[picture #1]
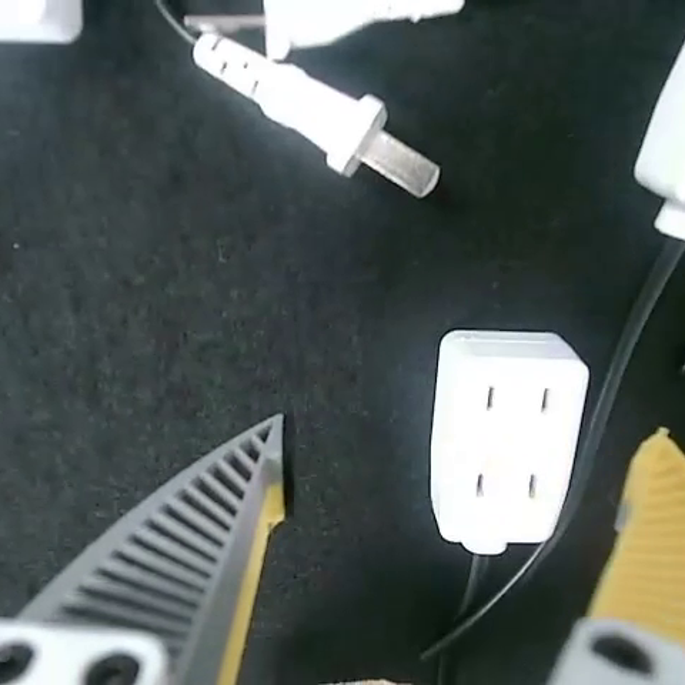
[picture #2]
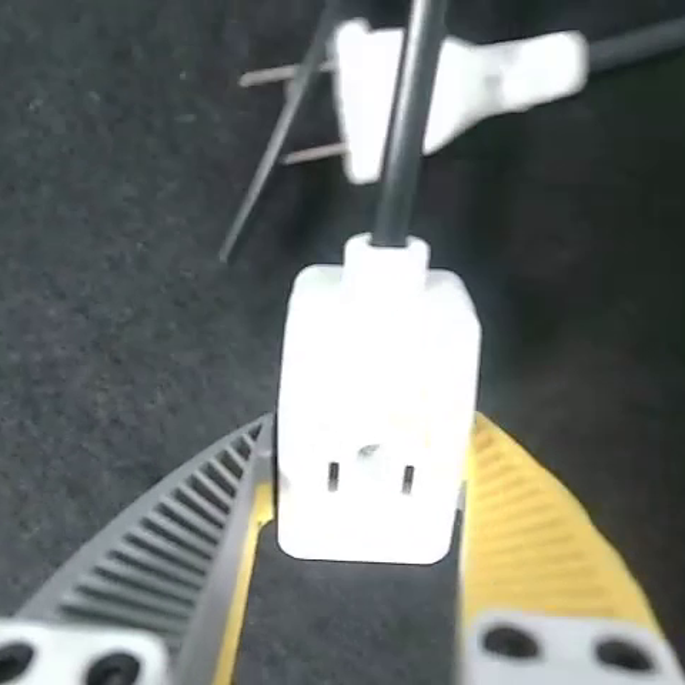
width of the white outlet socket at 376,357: 3.1 centimetres
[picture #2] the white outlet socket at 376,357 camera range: 9.7 centimetres
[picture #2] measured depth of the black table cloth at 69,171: 11.6 centimetres
